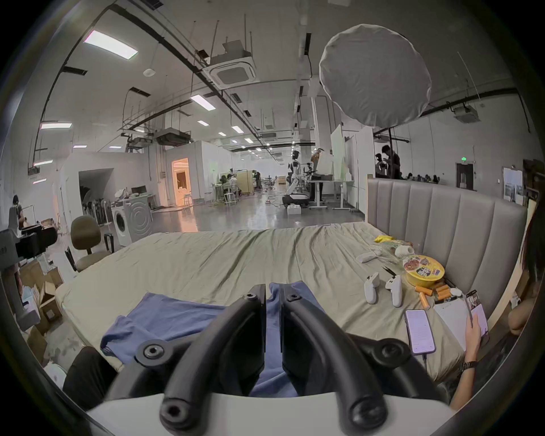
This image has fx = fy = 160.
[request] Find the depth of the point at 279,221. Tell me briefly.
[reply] In this image, the depth of the point at 279,221 is roughly 3.28 metres.
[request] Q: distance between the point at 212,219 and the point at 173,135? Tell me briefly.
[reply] The real-world distance between the point at 212,219 and the point at 173,135 is approximately 4.65 metres.
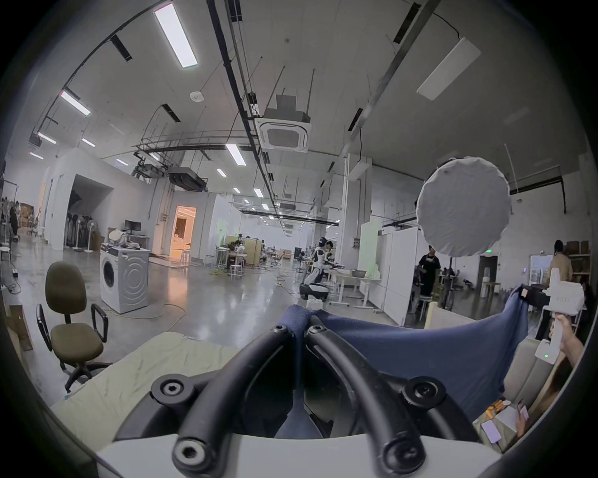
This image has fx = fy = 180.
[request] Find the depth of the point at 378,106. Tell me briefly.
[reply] In this image, the depth of the point at 378,106 is roughly 3.56 metres.
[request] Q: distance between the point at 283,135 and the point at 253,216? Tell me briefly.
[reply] The real-world distance between the point at 283,135 and the point at 253,216 is approximately 4.93 metres.
